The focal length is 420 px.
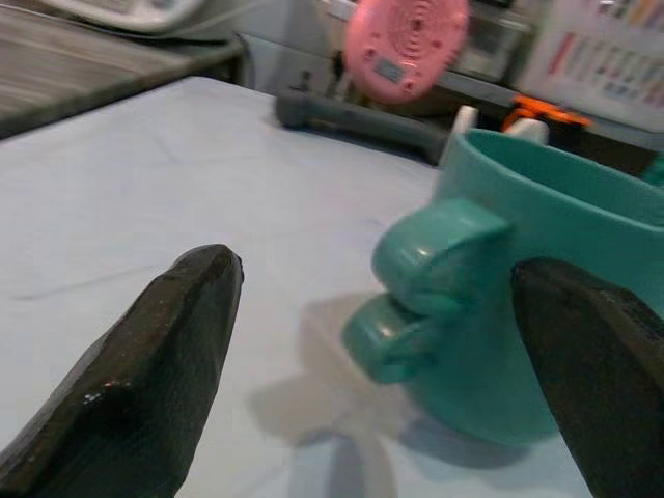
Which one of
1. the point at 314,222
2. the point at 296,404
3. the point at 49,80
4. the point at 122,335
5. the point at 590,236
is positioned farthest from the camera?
the point at 49,80

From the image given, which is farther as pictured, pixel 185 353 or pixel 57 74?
pixel 57 74

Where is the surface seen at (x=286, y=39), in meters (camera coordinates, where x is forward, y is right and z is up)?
(0.841, -0.093, 0.410)

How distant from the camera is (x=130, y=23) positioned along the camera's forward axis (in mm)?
553

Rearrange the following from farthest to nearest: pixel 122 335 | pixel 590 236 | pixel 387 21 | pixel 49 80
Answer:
pixel 387 21, pixel 49 80, pixel 590 236, pixel 122 335

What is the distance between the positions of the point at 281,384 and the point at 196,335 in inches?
3.17

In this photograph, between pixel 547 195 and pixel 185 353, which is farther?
pixel 547 195

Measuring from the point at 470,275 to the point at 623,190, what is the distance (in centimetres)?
9.1

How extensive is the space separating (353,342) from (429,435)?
48 mm

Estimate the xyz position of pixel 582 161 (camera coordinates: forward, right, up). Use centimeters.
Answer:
(16.6, 9.9, 3.3)

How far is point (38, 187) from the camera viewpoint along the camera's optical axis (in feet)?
0.70

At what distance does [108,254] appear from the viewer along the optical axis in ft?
0.59

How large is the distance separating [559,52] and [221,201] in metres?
0.49

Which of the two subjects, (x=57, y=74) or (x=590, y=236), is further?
(x=57, y=74)

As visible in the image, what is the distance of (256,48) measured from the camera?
2.787ft

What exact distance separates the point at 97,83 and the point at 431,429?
1.327 feet

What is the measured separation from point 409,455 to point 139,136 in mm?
282

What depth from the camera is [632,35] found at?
510mm

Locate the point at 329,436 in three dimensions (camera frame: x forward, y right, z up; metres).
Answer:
(0.131, -0.001, -0.061)

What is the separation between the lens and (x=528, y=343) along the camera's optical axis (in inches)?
3.73

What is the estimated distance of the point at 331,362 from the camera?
0.16 meters

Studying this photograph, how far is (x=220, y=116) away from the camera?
40.4cm

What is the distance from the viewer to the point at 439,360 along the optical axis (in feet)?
0.44
